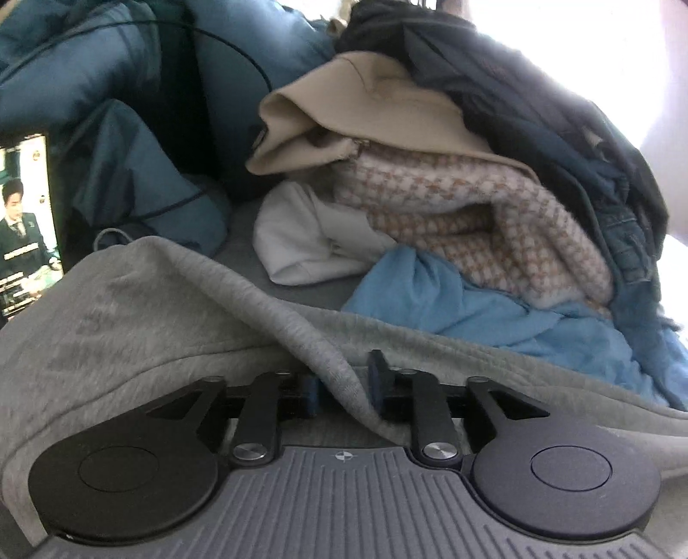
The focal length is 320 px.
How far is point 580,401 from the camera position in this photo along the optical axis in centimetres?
14.4

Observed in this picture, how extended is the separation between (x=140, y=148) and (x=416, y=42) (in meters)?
0.272

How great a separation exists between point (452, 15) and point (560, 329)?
325mm

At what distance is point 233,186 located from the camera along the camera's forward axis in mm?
309

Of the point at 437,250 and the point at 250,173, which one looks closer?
the point at 437,250

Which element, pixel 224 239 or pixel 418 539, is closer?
pixel 418 539

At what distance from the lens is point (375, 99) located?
0.273m

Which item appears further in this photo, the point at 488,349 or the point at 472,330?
the point at 472,330

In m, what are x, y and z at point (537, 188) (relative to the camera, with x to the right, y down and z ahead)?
(0.147, -0.071, 0.205)

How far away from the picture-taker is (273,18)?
0.289 meters

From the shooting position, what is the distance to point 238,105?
269 mm

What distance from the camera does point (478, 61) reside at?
22.5cm

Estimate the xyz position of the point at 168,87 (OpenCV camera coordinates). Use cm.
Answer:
(-19.3, -21.3, 26.6)

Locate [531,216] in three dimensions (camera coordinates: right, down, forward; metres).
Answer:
(0.144, -0.050, 0.213)

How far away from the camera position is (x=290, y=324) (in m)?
0.115

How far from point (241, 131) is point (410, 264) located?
20.6 centimetres

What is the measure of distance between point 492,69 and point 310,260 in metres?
0.243

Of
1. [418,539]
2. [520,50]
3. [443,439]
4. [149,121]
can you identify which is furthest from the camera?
[149,121]

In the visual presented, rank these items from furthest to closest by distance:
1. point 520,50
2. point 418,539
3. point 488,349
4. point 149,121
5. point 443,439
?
point 149,121
point 520,50
point 488,349
point 443,439
point 418,539

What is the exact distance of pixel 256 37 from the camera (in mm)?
261

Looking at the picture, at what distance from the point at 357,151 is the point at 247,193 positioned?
5.26 inches

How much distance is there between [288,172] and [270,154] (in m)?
0.024

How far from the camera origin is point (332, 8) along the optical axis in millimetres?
1045
